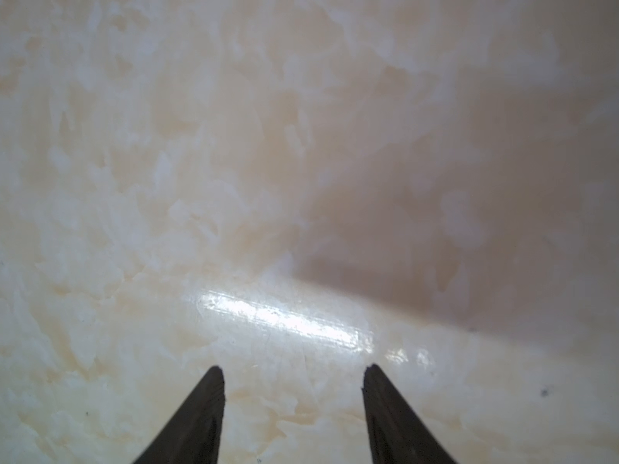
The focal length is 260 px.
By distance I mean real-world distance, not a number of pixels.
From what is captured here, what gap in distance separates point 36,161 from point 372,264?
21.6 centimetres

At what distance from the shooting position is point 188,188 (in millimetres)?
138

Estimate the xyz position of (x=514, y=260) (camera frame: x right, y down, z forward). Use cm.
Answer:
(8.5, 1.1, 11.5)

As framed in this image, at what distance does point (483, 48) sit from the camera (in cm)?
10.5

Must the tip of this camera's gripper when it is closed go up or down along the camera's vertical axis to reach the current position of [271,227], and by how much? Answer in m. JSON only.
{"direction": "up", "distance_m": 0.052}

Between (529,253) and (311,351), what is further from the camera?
(311,351)

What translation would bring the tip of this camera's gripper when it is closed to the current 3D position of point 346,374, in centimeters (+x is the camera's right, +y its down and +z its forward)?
(2.6, 2.0, 4.4)

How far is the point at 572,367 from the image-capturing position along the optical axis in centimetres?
11.8

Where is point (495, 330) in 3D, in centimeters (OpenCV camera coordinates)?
(8.2, 4.1, 12.1)

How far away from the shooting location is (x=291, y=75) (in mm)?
119

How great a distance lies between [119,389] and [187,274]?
10.6 centimetres

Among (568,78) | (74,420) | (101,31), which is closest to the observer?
(568,78)

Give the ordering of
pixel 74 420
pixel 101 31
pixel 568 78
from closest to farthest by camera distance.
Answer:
pixel 568 78 → pixel 101 31 → pixel 74 420

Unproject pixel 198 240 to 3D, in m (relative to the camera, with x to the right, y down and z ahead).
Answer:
(-0.063, 0.004, 0.142)

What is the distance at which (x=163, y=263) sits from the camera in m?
0.149

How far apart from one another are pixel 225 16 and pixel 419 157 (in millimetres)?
109

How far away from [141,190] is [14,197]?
0.107 m

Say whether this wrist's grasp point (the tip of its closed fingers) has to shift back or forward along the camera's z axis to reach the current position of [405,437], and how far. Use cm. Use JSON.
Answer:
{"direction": "back", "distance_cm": 3.0}

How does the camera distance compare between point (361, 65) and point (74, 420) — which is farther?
point (74, 420)

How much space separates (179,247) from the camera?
14.5 cm

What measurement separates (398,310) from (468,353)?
35 mm

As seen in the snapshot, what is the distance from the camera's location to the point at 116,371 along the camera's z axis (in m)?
0.172

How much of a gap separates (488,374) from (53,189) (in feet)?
0.866

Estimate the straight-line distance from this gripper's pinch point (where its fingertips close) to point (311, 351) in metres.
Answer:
0.048

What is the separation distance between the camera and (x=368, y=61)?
11.2cm

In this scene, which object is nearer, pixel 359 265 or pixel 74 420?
pixel 359 265

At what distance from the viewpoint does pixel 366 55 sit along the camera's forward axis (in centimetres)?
11.2
